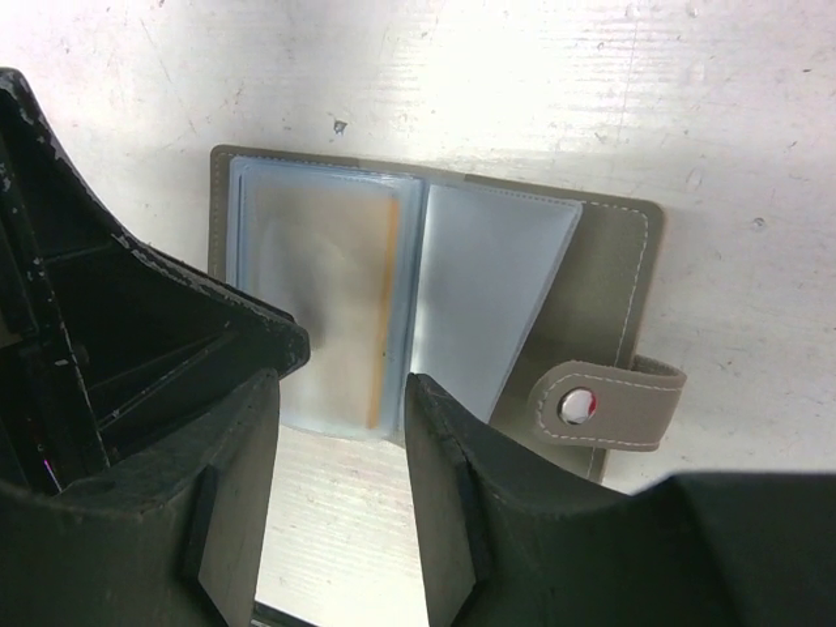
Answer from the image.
how far ahead of the gripper tips is the tan credit card at pixel <383, 307> along its axis
a) 8.3 centimeters
b) 4.7 centimeters
c) 1.5 centimeters
d) 2.7 centimeters

b

lateral delta fingertips to the tan credit card at pixel <383, 307>
I need it in cm.

Right: 1.4 centimeters.

